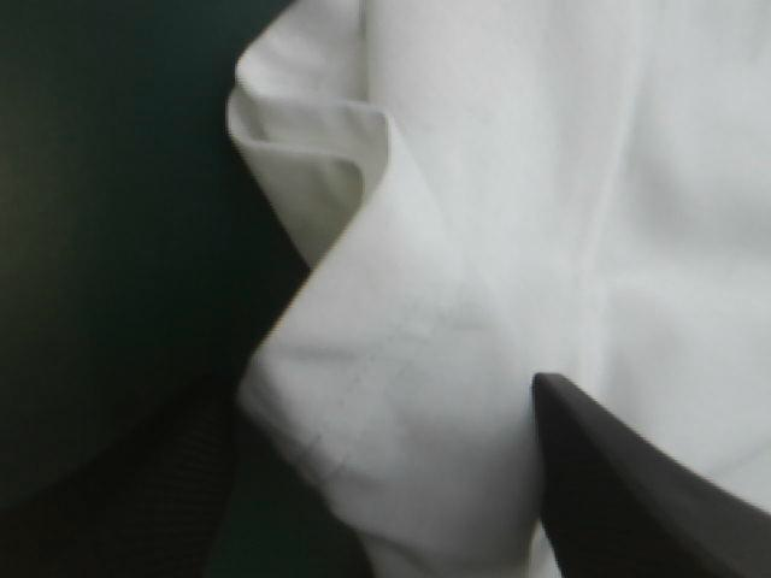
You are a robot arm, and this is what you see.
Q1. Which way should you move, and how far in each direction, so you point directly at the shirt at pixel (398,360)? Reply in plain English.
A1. Shift it 0.1 cm to the right and 2.2 cm up.

